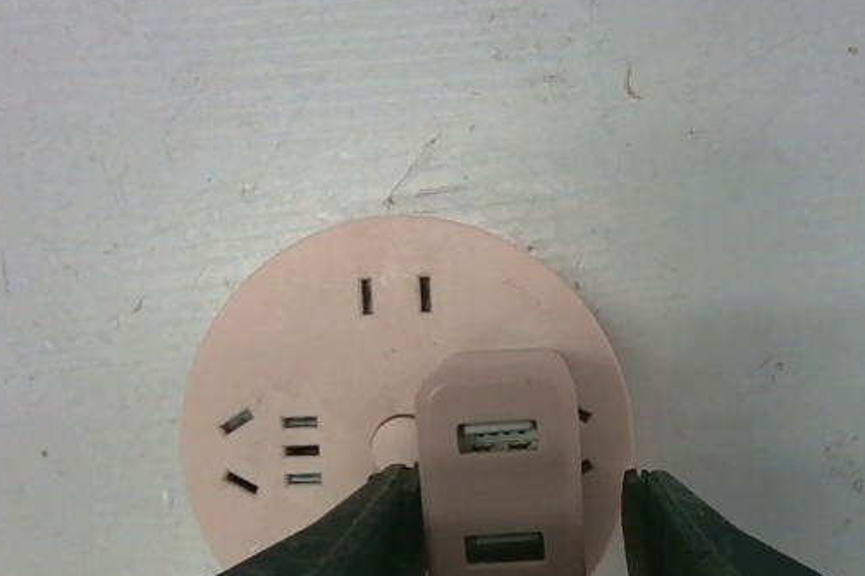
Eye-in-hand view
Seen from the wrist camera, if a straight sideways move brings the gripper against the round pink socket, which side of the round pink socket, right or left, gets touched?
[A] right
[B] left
[A]
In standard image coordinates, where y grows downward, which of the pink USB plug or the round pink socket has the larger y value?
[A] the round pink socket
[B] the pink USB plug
[B]
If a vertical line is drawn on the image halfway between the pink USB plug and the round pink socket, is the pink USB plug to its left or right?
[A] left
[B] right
[B]
